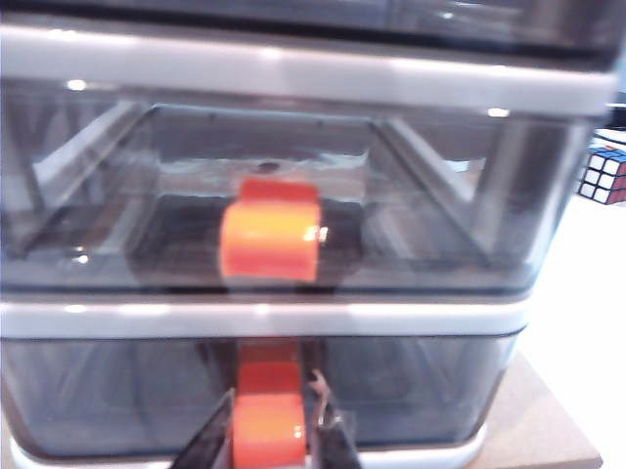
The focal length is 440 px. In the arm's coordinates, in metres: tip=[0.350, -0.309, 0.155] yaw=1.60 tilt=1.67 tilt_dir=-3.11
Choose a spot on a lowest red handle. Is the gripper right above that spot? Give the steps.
Lowest red handle: at (269, 429)
Where the gripper would land: (277, 413)
Gap right in the image ≈ -0.002 m
Gap up in the image ≈ -0.001 m
Image right, in the arm's axes = (cos(yaw), sin(yaw)) = (cos(1.60), sin(1.60)) = (-0.029, 1.000)
Image up, in the arm's axes = (-sin(yaw), cos(yaw)) = (-1.000, -0.029)
Move = gap right × image right + gap up × image up = -0.002 × (-0.029, 1.000) + (-0.001) × (-1.000, -0.029) = (0.001, -0.002) m
New position = tip + move = (0.350, -0.309) + (0.001, -0.002) = (0.351, -0.311) m
Distance to move = √(0.001² + (-0.002)²) = 0.002 m
Lined up (within 0.02 m)? 0.002 < 0.02, so yes
